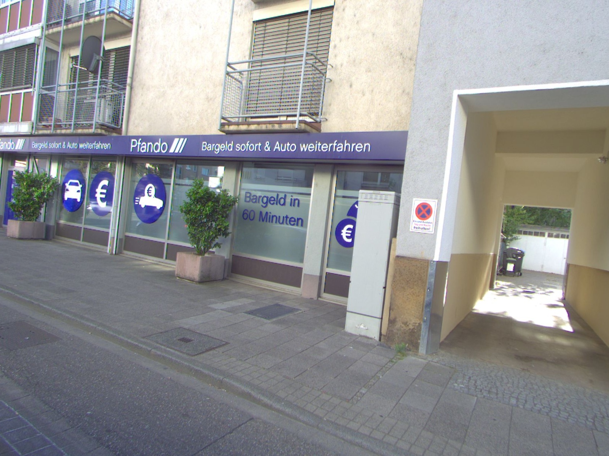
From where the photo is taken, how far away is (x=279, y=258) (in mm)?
7525

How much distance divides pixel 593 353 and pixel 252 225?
21.4ft

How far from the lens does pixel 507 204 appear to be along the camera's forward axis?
1341 cm

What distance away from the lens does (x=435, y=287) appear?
4.44 m

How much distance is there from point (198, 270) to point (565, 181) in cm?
1215

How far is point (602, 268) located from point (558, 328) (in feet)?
4.51

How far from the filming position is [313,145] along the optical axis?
651 cm

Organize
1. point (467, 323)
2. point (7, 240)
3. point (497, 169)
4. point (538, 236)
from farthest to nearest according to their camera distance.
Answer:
point (538, 236) > point (7, 240) > point (497, 169) > point (467, 323)

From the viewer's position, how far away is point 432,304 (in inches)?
173

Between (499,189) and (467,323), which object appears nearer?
(467,323)

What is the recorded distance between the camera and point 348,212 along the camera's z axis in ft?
21.9

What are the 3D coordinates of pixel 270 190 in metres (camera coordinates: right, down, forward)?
(-0.82, -0.87, 9.18)

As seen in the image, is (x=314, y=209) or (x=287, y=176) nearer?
(x=314, y=209)

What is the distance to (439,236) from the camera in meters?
4.46

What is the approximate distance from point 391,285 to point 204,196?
4.12m

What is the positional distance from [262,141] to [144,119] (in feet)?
13.9

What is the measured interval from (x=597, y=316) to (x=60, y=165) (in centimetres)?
1429

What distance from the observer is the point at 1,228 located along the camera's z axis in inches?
522

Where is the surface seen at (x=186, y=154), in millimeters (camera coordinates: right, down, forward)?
(-2475, -1488, 8118)

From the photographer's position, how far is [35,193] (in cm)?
1110

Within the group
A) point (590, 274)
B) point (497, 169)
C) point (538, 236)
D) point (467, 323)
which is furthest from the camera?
point (538, 236)

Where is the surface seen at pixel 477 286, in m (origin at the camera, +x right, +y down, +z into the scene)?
(3.98, 1.30, 8.41)

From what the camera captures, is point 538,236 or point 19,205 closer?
point 19,205
